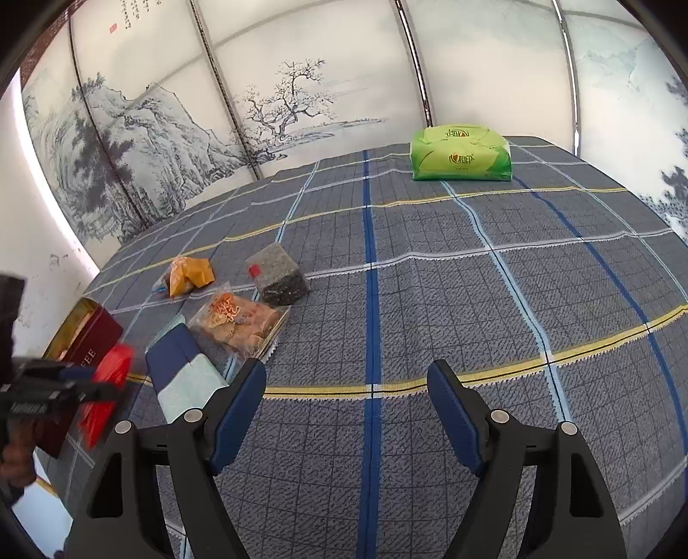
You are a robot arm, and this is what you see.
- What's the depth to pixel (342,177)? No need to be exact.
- ~41cm
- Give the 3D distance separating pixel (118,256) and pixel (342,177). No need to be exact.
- ~73cm
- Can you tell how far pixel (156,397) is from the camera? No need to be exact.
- ~17cm
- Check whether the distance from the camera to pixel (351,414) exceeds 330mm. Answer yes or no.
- No
